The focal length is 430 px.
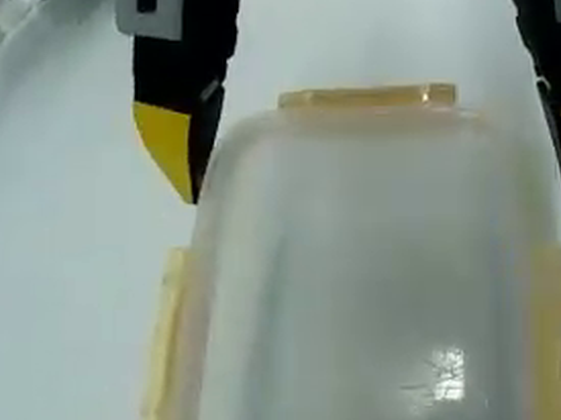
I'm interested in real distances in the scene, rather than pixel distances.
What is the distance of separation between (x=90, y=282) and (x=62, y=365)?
0.172 ft

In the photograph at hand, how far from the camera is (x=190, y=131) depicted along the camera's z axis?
126 mm

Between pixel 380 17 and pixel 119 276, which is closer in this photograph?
pixel 119 276

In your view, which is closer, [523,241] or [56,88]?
[523,241]

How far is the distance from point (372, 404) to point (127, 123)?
0.256m

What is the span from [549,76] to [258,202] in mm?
161

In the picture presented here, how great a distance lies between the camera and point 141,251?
238 millimetres

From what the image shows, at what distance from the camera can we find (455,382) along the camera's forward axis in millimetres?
151

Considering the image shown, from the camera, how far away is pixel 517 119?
0.203 meters

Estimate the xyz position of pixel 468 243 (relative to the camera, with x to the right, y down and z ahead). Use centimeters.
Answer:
(8.2, 1.3, 17.8)

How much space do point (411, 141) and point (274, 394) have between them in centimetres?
14.0

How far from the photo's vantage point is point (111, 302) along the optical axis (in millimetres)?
230

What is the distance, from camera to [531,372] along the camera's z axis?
142 millimetres

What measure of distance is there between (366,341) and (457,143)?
0.362 feet

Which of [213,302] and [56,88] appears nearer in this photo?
[213,302]

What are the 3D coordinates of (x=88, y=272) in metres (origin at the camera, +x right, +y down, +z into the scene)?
(-0.120, 0.032, 0.248)

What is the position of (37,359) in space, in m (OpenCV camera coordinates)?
(-0.160, 0.083, 0.233)

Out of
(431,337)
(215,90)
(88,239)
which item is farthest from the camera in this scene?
(88,239)

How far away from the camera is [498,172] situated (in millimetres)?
191

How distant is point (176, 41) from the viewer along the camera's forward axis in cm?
10.8

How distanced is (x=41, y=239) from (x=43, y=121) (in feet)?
0.481

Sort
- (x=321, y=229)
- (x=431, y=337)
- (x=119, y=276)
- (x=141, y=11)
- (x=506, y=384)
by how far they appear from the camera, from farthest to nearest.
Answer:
(x=119, y=276) > (x=321, y=229) > (x=431, y=337) > (x=506, y=384) > (x=141, y=11)

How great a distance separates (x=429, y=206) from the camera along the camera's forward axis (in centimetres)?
19.3
